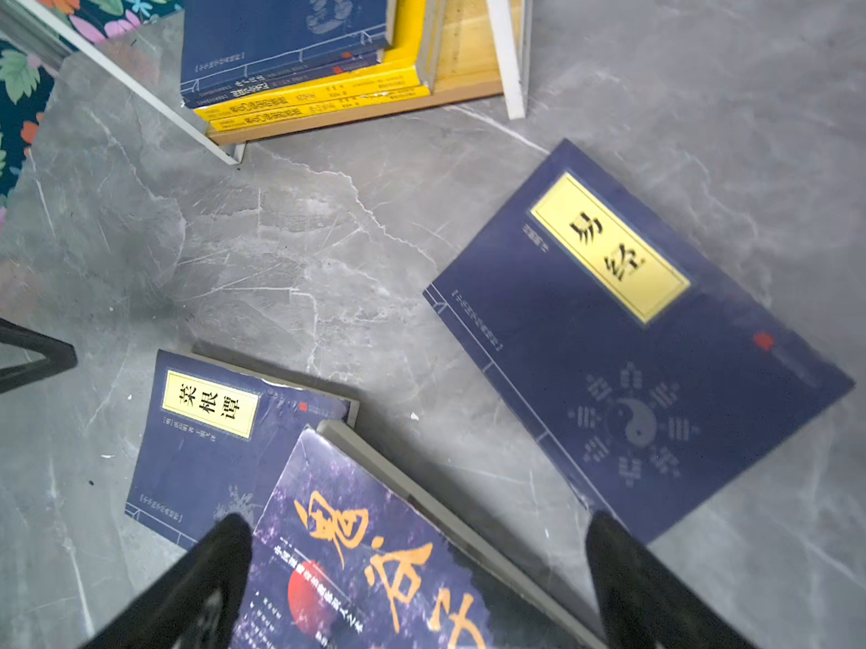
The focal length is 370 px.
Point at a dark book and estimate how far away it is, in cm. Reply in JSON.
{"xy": [277, 37], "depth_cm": 27.1}
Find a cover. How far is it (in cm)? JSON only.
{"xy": [362, 588], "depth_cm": 21.3}
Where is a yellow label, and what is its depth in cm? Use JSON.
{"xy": [633, 271], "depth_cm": 21.2}
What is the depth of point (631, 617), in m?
0.074
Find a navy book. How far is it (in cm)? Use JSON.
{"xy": [655, 379], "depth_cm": 20.0}
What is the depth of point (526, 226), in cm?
23.9
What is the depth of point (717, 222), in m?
0.218
